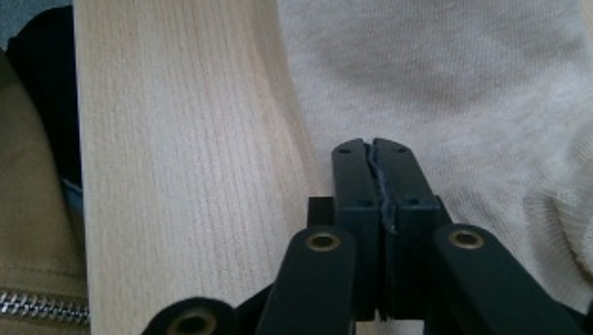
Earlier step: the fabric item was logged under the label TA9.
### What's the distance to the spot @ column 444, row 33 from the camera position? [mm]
116

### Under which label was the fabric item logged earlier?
TA9

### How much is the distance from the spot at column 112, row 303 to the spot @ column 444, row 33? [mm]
119

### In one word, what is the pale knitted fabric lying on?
Table

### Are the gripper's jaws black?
Yes, they are black

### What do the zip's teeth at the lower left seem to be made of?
Shiny metal

